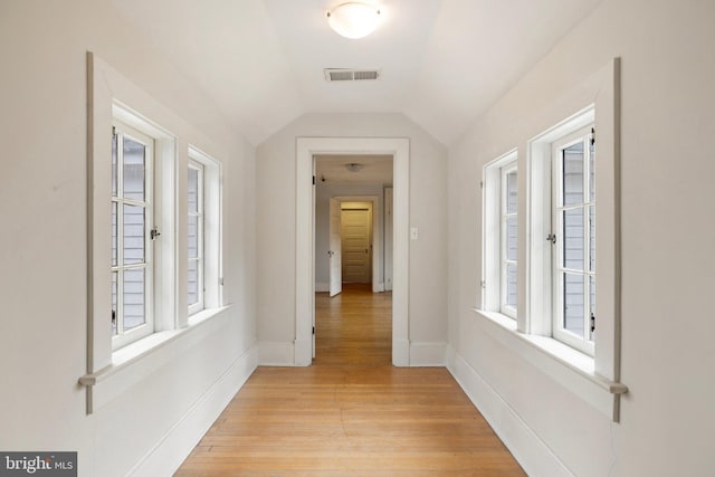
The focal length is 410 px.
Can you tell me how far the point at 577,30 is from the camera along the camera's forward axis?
1.66 m

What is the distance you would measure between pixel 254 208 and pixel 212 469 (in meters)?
2.23

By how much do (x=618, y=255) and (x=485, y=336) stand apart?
1.56m

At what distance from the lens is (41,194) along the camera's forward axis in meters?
1.22

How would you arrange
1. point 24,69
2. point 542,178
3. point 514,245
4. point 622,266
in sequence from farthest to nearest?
1. point 514,245
2. point 542,178
3. point 622,266
4. point 24,69

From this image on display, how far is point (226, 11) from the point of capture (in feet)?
6.46

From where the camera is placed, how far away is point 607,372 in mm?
1458

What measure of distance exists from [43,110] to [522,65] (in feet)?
6.79

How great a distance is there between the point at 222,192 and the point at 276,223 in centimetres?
91

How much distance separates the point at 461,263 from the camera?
3441mm

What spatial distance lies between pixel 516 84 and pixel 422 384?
2.37 m

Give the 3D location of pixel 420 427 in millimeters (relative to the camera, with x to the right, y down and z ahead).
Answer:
(403, 1206, 2623)

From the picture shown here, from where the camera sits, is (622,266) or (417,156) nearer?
(622,266)

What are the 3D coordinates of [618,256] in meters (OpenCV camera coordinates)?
(0.90, 0.06, 1.42)

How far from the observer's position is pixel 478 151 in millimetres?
3014

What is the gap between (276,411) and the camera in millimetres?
2863

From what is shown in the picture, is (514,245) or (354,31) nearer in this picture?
(354,31)

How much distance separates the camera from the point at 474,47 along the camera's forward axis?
2232mm

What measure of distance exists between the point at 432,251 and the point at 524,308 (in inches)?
66.2

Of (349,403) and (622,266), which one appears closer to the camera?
(622,266)

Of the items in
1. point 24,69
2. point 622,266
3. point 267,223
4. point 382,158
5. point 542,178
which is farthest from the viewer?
point 382,158

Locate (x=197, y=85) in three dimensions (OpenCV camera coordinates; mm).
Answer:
(-933, -891, 2391)

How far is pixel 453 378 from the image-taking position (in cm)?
355
